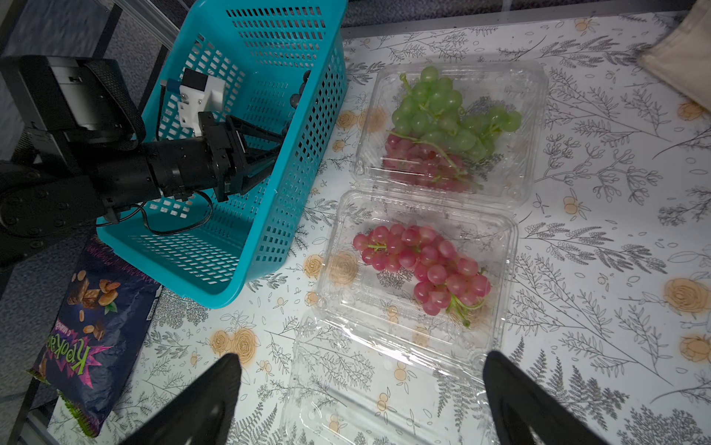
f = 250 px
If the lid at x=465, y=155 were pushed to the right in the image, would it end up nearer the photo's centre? No
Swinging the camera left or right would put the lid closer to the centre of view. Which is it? Right
